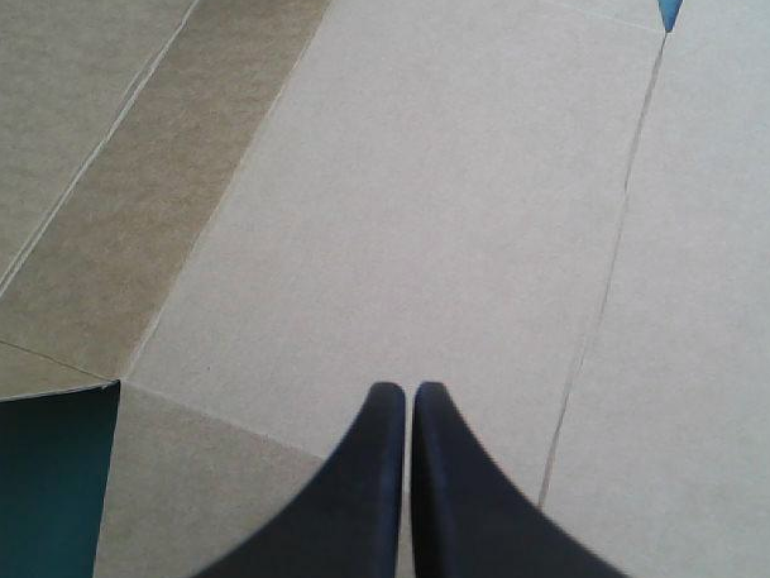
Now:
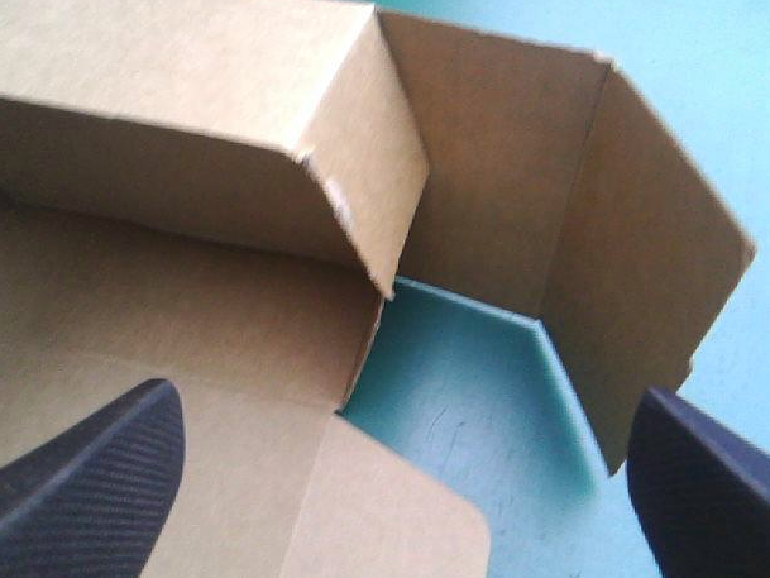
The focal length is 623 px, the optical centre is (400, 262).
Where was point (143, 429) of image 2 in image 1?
on the gripper
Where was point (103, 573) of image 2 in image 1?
on the gripper
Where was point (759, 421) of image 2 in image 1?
out of view
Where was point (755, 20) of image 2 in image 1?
out of view
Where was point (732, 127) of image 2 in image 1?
out of view
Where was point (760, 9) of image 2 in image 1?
out of view
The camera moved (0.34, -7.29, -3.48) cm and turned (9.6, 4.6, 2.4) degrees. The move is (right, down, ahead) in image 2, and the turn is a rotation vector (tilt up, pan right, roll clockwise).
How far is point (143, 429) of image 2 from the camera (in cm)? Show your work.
In image 1: it moves with the camera, so can't triangulate
Depth by eye ≈ 10.4 cm
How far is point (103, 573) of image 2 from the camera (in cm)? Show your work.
In image 1: it moves with the camera, so can't triangulate
Depth by eye ≈ 9.4 cm
